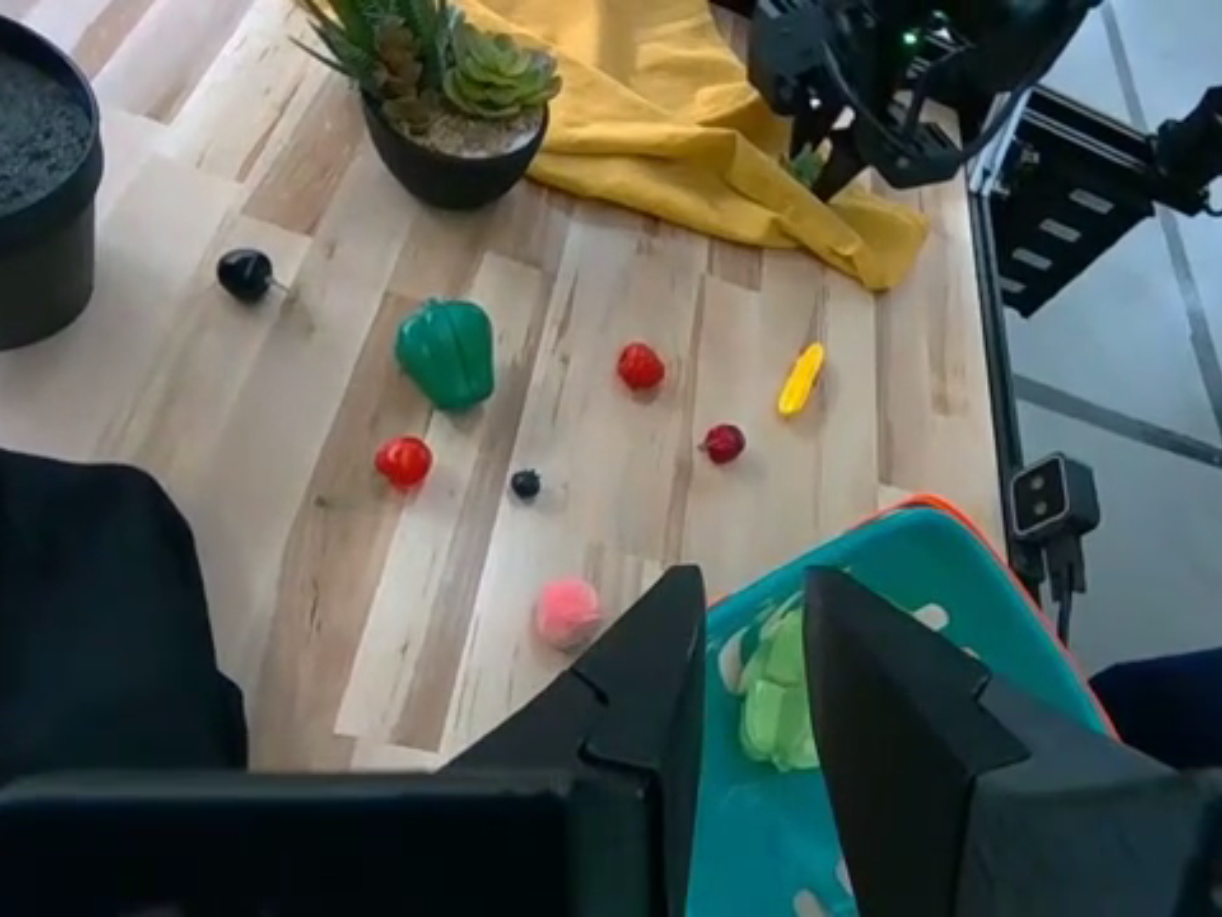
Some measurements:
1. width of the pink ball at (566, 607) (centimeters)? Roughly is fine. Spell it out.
three centimetres
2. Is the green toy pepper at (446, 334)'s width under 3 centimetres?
no
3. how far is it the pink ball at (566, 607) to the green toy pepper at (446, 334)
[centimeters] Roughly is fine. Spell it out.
fourteen centimetres
